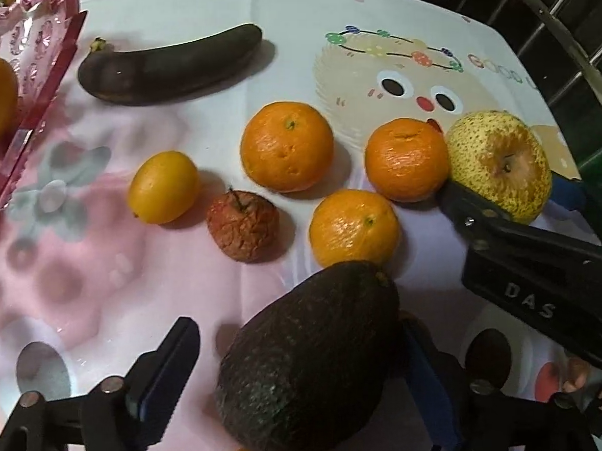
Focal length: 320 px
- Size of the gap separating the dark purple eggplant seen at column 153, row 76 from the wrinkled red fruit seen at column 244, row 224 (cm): 8
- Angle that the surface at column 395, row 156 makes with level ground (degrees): 37
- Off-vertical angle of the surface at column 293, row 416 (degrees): 77
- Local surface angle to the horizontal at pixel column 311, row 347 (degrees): 15
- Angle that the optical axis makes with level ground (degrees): 67
